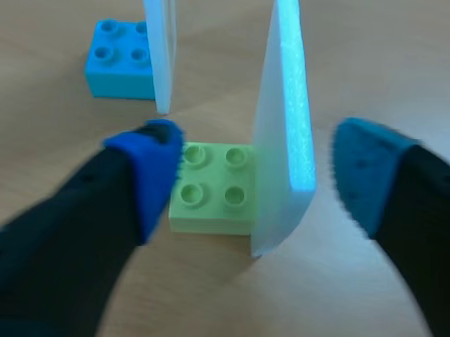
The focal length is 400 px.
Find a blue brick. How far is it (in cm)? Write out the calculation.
Pixel: (117, 58)
Endpoints: (118, 98), (122, 23)
Size in the image = sqrt((122 - 118)^2 + (98 - 23)^2) = 75 px
Physical size: about 3.5 cm
Distance = focal length * physical size / size in the image = 400 * 3.5 / 75 = 18.7 cm
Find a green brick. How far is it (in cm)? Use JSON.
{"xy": [213, 188], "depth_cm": 15.1}
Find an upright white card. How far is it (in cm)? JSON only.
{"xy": [289, 121], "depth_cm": 9.8}
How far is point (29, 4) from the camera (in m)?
0.215
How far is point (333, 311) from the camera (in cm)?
14.8
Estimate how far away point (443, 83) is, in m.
0.215
